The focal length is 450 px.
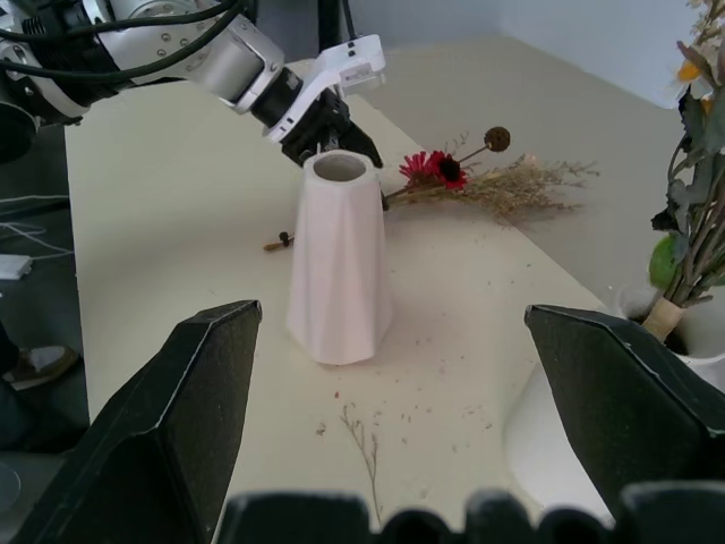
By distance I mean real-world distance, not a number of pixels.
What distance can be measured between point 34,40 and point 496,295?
37.7 cm

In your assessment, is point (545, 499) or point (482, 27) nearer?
point (545, 499)

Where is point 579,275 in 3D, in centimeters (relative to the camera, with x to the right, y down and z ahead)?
(20.2, 0.5, 40.5)

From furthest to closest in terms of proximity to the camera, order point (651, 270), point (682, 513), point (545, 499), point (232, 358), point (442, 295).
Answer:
1. point (442, 295)
2. point (545, 499)
3. point (651, 270)
4. point (232, 358)
5. point (682, 513)

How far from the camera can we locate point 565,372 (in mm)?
87

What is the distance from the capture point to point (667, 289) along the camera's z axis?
193 millimetres

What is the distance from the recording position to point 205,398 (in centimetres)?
7.0

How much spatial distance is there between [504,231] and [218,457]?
1.355 feet

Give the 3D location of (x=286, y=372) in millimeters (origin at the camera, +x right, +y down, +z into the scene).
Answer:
(-51, 73, 322)

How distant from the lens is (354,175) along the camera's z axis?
261 millimetres

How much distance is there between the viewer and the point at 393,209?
0.464 meters

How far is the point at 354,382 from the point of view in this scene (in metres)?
0.319

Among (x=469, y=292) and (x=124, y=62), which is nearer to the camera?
(x=124, y=62)

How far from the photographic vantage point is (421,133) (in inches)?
22.92

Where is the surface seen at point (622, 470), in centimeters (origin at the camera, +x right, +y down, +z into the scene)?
(4.3, 3.2, 7.1)

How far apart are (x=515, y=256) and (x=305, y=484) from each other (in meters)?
0.276

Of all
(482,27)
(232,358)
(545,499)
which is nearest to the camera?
(232,358)

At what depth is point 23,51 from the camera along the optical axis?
11.14 inches

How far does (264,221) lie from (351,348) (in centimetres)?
18.9

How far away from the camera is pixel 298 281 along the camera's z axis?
290 mm

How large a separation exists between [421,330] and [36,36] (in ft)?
1.070

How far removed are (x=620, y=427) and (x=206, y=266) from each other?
37.0cm
